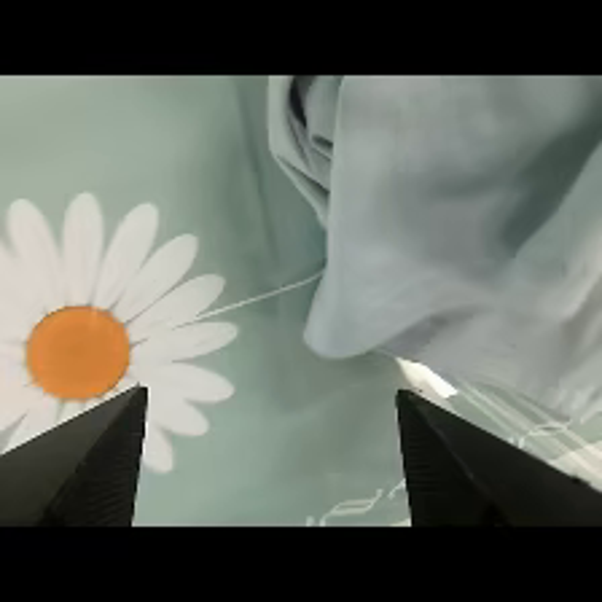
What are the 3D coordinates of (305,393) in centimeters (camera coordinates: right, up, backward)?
(1.1, -3.6, -27.9)

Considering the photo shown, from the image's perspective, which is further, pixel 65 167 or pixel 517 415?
pixel 517 415

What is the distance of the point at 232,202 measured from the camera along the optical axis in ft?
0.81

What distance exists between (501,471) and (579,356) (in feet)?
0.81

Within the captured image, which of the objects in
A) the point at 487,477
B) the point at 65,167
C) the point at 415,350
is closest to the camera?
the point at 487,477

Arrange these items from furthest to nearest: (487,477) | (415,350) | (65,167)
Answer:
(415,350) → (65,167) → (487,477)

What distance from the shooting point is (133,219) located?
0.785ft

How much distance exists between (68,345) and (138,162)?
73 millimetres

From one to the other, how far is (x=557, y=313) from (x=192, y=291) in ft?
0.55

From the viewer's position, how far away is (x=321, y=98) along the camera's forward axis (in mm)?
246

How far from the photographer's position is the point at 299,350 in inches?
10.75

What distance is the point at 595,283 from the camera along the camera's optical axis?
0.977 ft

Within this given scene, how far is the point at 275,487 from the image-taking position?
0.29 m

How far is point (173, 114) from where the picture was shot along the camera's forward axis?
0.769ft

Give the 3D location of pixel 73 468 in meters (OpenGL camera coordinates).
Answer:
(-0.028, -0.021, -0.086)

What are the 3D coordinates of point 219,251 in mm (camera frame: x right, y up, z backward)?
(-24, 23, -252)

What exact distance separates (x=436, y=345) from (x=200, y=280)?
11.2 cm

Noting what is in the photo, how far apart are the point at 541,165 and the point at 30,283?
21.5 centimetres

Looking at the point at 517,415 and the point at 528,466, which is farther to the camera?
the point at 517,415

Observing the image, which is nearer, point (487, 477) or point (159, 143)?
point (487, 477)

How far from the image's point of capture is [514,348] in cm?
30.0

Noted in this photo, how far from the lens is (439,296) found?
27.8 centimetres

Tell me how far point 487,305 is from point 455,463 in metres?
0.21
